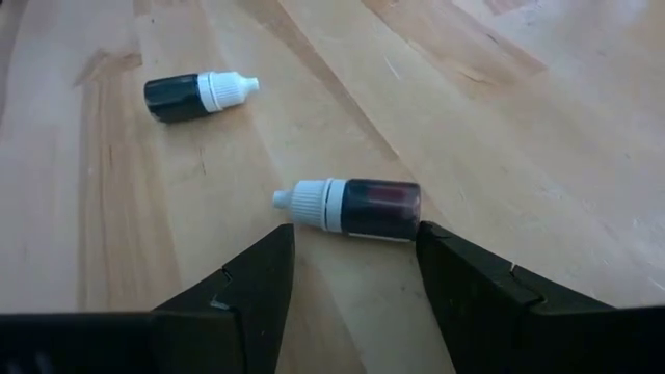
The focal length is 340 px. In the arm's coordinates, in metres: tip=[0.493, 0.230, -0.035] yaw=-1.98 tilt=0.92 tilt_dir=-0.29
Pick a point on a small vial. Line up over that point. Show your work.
Small vial: at (356, 207)
Where the gripper would land: (362, 241)
Gap right in the image: about 0.002 m
Gap up in the image: about -0.007 m (as if seen from straight overhead; perspective puts the point's pixel above the landing spot)
Image right, in the arm's axes = (cos(yaw), sin(yaw)) = (cos(-1.98), sin(-1.98)) = (-0.398, -0.917)
Image up, in the arm's axes = (-sin(yaw), cos(yaw)) = (0.917, -0.398)
Move = gap right * image right + gap up * image up = 0.002 * (-0.398, -0.917) + (-0.007) * (0.917, -0.398) = (-0.007, 0.001) m
Goal = tip + move = (0.493, 0.230) + (-0.007, 0.001) = (0.486, 0.231) m
Distance to move = sqrt((-0.007)^2 + 0.001^2) = 0.007 m
Lined up already (within 0.02 m)? 0.007 < 0.02, so yes
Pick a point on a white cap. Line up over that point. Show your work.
White cap: at (224, 87)
Where the gripper would land: (362, 241)
Gap right in the image: about -0.035 m
Gap up in the image: about 0.033 m
Image right, in the arm's axes = (cos(yaw), sin(yaw)) = (cos(-1.98), sin(-1.98)) = (-0.398, -0.917)
Image up, in the arm's axes = (-sin(yaw), cos(yaw)) = (0.917, -0.398)
Move = gap right * image right + gap up * image up = -0.035 * (-0.398, -0.917) + 0.033 * (0.917, -0.398) = (0.044, 0.019) m
Goal = tip + move = (0.493, 0.230) + (0.044, 0.019) = (0.537, 0.249) m
Distance to move = sqrt(0.044^2 + 0.019^2) = 0.048 m
Lined up already (within 0.02 m)? 0.048 >= 0.02, so no
